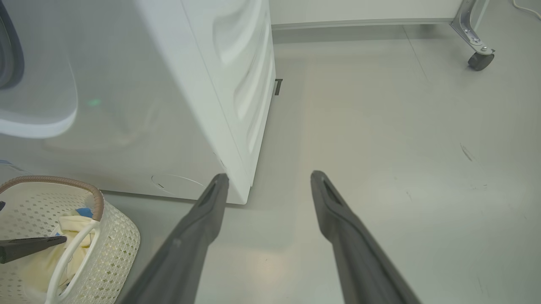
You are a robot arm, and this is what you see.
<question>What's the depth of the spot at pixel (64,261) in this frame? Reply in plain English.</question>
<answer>Measured from the camera, the spot at pixel (64,261) is 242 mm away.</answer>
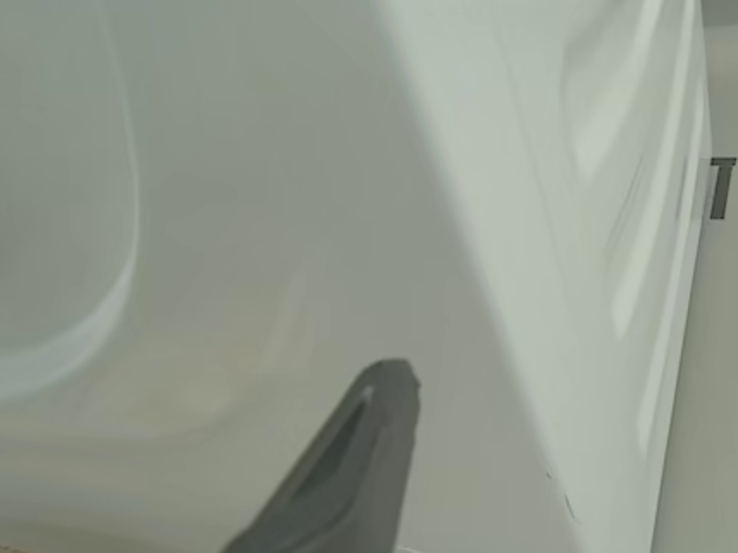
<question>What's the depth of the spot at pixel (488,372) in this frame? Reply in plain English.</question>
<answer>Measured from the camera, the spot at pixel (488,372) is 268 mm away.</answer>
